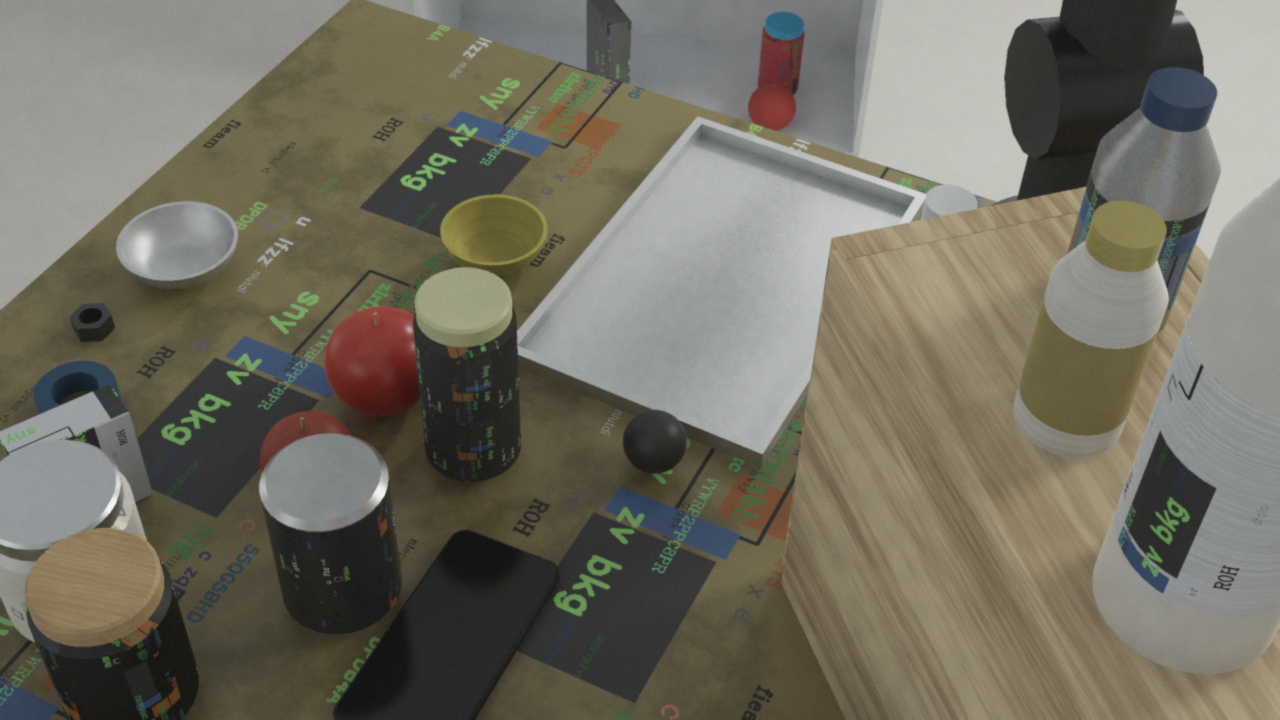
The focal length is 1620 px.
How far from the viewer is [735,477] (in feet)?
3.57

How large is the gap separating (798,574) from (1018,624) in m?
0.30

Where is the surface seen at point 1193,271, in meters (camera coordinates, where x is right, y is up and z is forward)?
(0.281, 0.045, 0.824)

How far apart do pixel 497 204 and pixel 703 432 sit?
10.55 inches

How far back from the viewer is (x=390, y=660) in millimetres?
971

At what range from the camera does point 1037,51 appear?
3.556 feet

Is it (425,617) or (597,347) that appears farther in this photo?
(597,347)

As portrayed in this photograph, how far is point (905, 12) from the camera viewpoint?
2988 millimetres

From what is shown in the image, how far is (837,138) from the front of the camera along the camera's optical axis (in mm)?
2704

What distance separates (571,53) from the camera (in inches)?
112.26

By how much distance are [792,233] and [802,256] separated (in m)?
0.03

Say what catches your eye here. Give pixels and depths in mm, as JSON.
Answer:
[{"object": "can", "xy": [332, 532], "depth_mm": 917}, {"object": "tray", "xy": [709, 287], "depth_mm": 1214}]

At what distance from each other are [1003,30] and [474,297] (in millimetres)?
2177

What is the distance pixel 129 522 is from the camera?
0.95 m

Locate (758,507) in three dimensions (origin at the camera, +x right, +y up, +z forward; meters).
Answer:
(0.078, -0.098, 1.072)

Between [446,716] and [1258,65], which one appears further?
[1258,65]

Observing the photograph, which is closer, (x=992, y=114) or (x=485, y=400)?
(x=485, y=400)

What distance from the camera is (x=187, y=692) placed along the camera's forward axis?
3.075 ft
